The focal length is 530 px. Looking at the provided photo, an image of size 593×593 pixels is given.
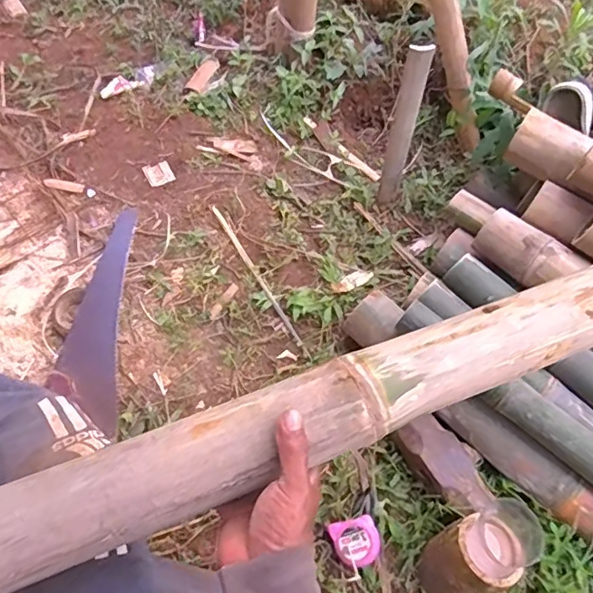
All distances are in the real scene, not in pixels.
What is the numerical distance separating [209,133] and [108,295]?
47.8cm

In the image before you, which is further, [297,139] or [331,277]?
[297,139]

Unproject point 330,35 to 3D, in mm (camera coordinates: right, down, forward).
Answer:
(78, -601, 1230)

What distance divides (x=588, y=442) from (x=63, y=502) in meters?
0.602

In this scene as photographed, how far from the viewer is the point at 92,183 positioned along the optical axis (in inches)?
41.23

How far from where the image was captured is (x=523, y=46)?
1.110 m

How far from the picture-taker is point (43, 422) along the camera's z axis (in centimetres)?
58.6

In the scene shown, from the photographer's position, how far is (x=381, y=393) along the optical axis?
45.5 cm

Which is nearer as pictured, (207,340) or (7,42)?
(207,340)

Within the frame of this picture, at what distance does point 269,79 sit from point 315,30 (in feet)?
0.487

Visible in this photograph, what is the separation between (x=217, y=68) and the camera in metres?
1.249

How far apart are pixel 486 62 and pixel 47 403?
0.973 meters

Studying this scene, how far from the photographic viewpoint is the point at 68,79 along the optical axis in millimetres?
1208

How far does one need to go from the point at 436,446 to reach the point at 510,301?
0.304 metres

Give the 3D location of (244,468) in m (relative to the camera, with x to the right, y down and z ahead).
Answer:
(-0.042, 0.139, 0.433)

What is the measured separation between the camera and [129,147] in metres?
1.127

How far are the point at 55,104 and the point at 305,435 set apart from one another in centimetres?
105.1

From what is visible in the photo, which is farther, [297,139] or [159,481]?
[297,139]

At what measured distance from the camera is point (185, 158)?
1108 millimetres

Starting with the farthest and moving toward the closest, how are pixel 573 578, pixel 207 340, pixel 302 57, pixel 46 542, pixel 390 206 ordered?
pixel 302 57
pixel 390 206
pixel 207 340
pixel 573 578
pixel 46 542

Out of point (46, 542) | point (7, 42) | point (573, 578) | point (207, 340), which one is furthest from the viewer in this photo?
point (7, 42)

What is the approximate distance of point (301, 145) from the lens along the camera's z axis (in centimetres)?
113.5

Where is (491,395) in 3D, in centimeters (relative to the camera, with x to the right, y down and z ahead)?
(26.0, 13.2, 71.0)
